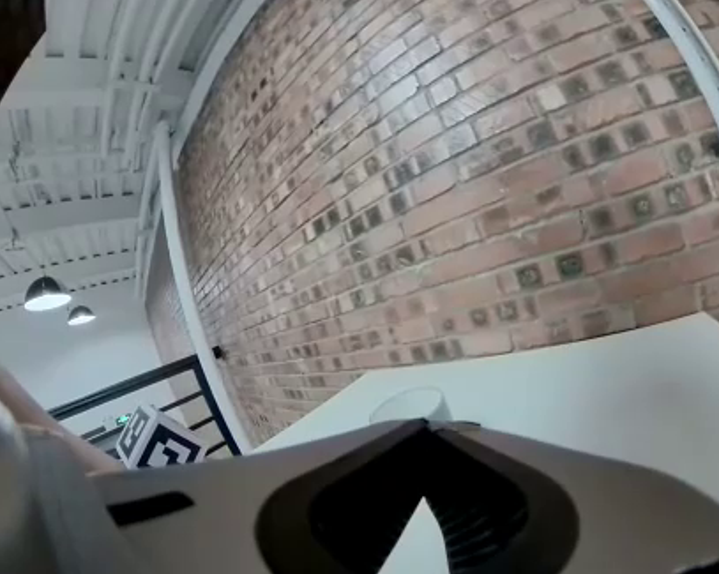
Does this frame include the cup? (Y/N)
Y
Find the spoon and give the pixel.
not in the image
